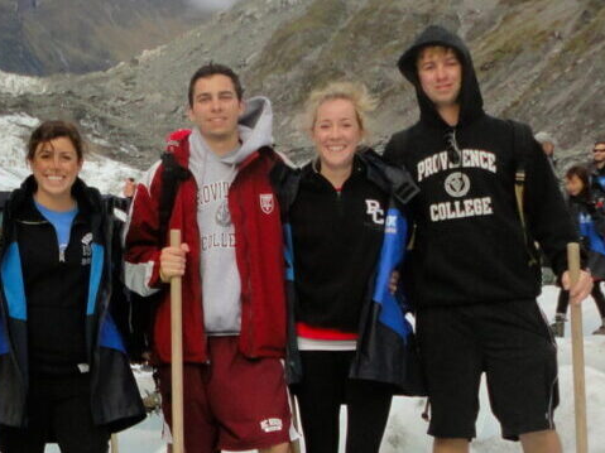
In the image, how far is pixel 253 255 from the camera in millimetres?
3701

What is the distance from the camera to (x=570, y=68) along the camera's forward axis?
1347 inches

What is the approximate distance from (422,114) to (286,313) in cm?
82

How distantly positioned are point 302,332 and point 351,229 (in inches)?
15.1

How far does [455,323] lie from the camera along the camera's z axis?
145 inches

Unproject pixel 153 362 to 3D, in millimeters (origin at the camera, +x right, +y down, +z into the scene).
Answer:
(-524, 480, 3905)

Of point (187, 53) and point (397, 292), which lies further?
point (187, 53)

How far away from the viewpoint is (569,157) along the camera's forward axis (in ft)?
93.1

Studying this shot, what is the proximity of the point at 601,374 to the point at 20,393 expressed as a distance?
11.0 feet

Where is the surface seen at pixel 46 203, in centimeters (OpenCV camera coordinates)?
(-90, -8, 388)

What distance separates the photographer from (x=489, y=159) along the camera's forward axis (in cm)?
371

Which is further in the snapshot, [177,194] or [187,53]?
[187,53]

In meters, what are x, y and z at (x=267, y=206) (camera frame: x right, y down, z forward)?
(-0.12, -0.07, 3.77)

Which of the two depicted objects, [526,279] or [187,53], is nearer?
[526,279]

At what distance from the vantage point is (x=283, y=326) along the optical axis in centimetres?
369

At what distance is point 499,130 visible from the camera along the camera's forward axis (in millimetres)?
3768

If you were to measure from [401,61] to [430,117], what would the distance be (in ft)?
0.86

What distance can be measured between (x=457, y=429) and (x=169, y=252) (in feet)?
3.57

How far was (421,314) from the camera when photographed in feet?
12.4

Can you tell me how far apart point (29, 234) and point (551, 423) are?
185cm

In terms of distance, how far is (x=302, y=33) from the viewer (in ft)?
194
